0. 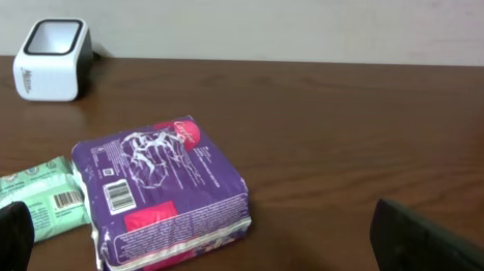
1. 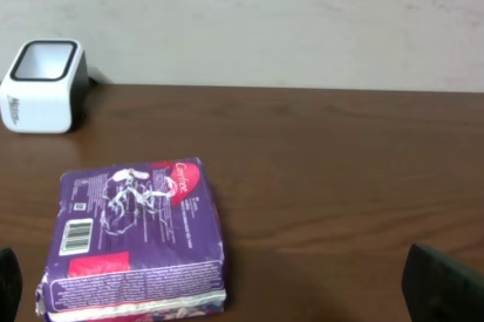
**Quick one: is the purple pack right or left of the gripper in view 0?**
left

